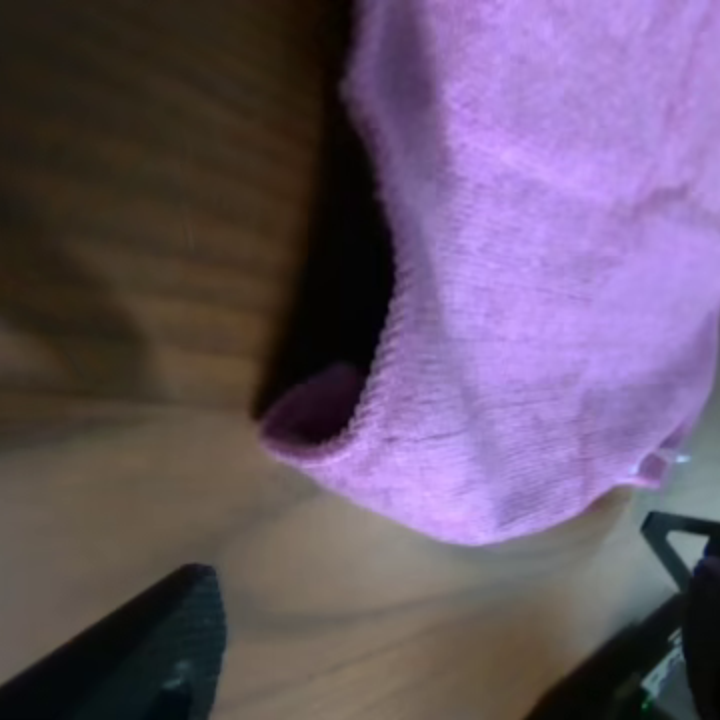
Is the cloth near column 585, row 129 located on the left relative to the gripper in this image? (Y/N)

N

From the gripper's perspective, how far above or below its aim is the cloth near column 585, row 129 in metres?

0.050 meters up

How far to go forward till I'm level with the cloth near column 585, row 129 in metres?

0.123 meters

